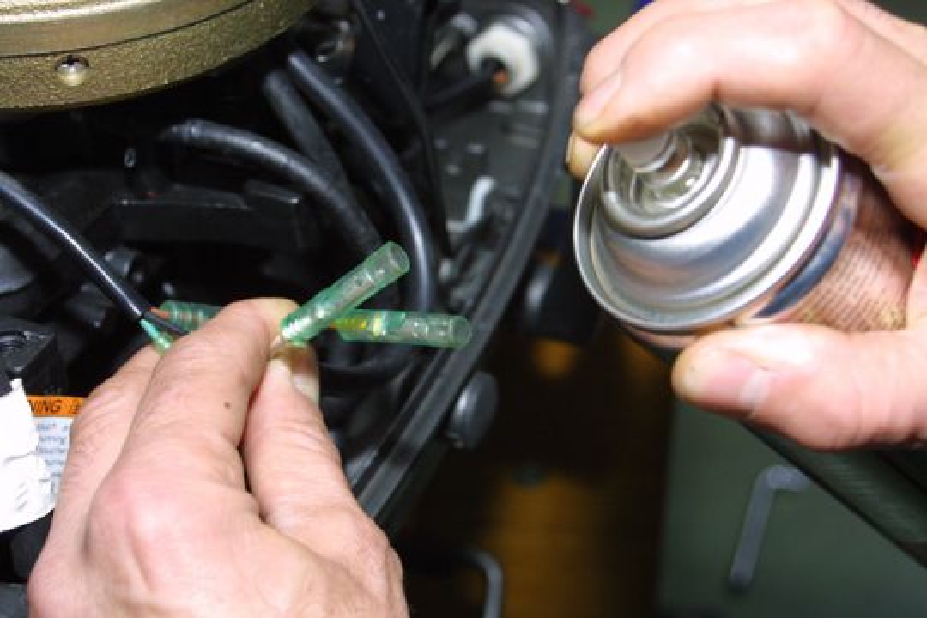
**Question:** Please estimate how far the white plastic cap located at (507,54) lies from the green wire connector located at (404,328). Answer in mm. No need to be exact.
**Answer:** About 247 millimetres.

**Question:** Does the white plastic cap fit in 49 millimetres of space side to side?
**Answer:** Yes.

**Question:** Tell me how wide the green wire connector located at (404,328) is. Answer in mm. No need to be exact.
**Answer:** About 8 millimetres.

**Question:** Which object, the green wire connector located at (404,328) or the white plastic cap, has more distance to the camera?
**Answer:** The white plastic cap.

